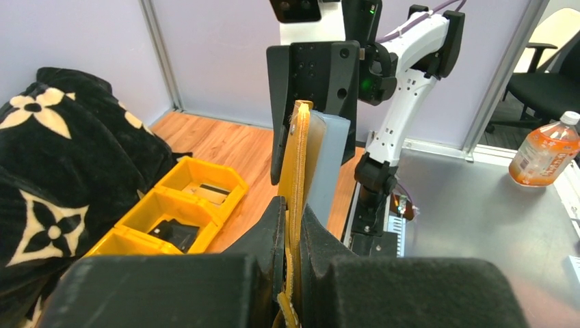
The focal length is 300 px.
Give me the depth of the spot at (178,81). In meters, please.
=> The spot at (178,81) sits about 1.069 meters away.
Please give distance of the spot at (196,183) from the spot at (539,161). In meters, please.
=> Estimated: 0.864 meters.
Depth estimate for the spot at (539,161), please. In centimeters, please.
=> The spot at (539,161) sits about 71.3 centimeters away.
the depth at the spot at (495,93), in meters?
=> Looks like 0.751 meters.
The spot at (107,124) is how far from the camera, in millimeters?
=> About 643 millimeters.
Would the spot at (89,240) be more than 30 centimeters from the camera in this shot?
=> yes
